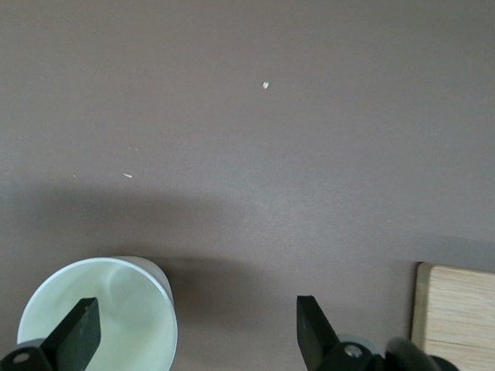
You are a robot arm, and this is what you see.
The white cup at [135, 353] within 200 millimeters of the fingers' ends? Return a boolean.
true
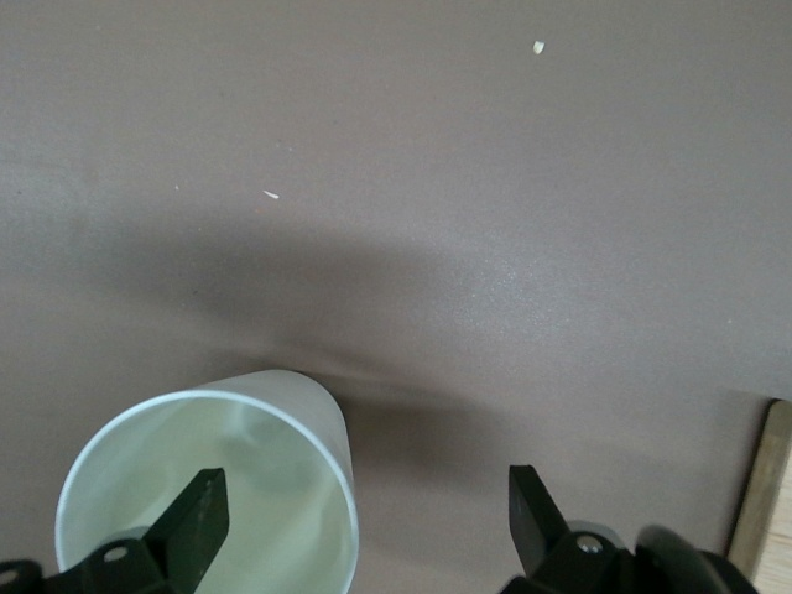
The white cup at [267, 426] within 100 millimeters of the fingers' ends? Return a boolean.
true
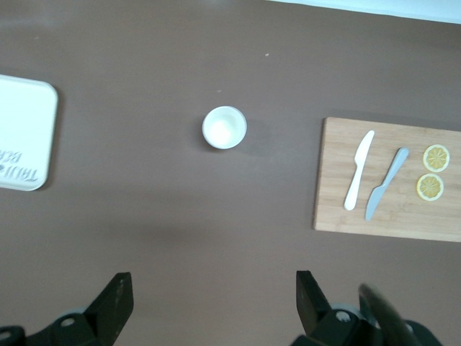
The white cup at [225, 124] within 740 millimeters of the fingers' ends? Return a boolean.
true
